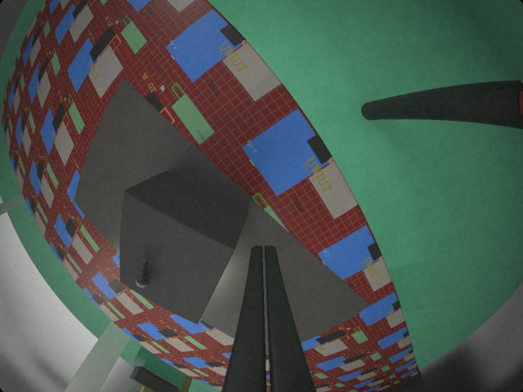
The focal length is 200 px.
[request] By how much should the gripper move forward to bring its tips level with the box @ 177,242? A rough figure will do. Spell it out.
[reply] thirty-six millimetres
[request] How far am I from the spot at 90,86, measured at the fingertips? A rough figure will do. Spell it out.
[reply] three hundred seventeen millimetres
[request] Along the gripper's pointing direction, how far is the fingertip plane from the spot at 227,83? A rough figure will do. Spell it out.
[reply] one hundred twenty-nine millimetres
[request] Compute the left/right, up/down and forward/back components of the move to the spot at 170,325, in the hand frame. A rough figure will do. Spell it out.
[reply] left one hundred eighty-seven millimetres, then down three hundred ten millimetres, then forward eighty-seven millimetres
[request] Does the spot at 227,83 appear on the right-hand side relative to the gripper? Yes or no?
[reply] no
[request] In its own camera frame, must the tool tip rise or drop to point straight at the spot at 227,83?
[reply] up
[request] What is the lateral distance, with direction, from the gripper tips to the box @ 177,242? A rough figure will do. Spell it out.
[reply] left sixty-nine millimetres
